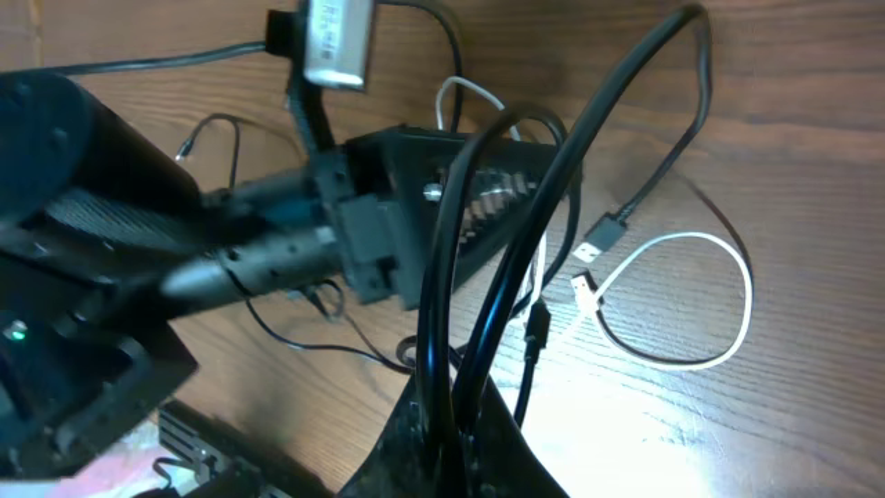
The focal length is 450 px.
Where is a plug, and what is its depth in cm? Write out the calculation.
Location: (603, 235)
Edge pixels: (583, 260), (617, 220)
Apparent span = sqrt((617 - 583)^2 + (260 - 220)^2) = 52 px
Real span ≈ 3.6 cm
Depth = focal length * real span / apparent span = 450 * 3.6 / 52 = 31.2 cm
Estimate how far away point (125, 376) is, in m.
0.180
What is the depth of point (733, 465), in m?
0.284
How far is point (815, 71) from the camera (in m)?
0.239
